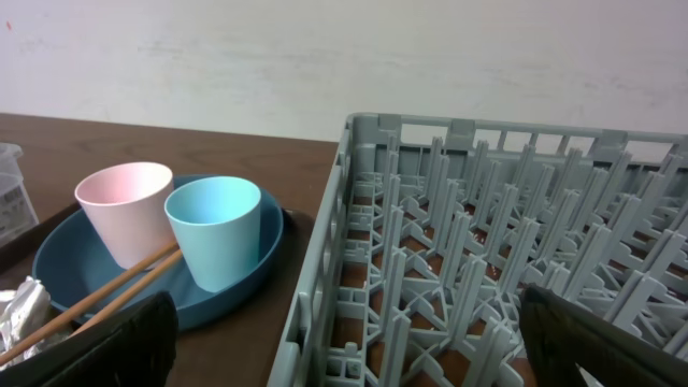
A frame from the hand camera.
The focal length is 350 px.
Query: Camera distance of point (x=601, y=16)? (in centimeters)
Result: 46.9 centimeters
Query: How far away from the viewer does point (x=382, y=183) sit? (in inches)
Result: 18.1 inches
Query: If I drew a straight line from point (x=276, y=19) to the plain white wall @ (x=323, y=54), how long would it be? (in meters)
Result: 0.086 meters
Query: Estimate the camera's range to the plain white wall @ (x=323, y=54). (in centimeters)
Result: 54.9 centimeters
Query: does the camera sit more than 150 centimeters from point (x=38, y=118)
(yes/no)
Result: No
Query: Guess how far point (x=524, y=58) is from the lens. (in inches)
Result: 20.0 inches
